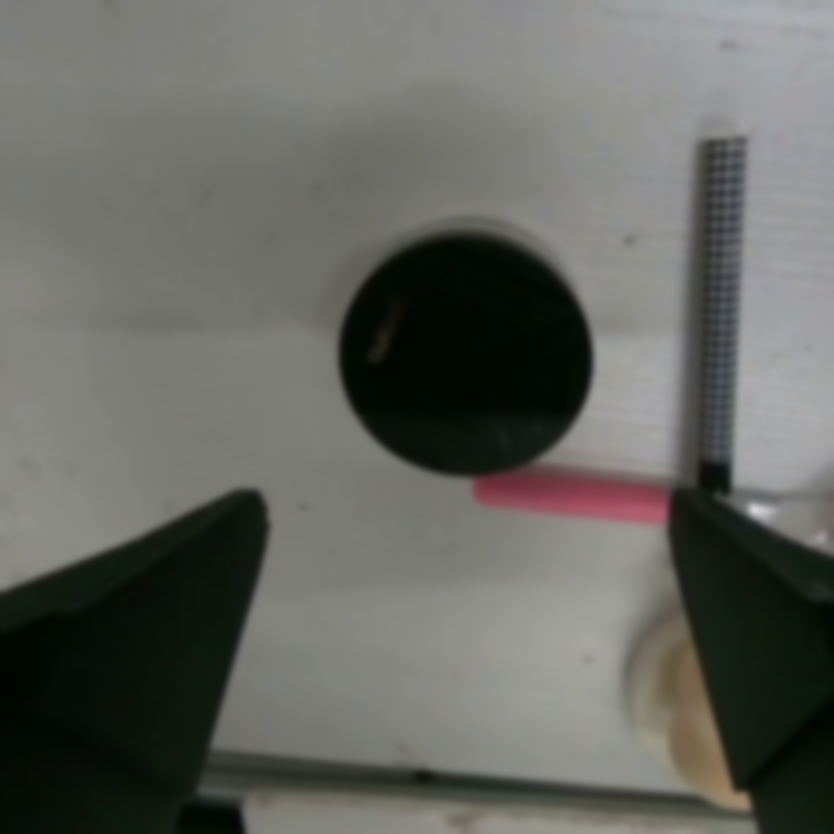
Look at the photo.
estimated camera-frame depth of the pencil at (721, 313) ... 17.7 centimeters
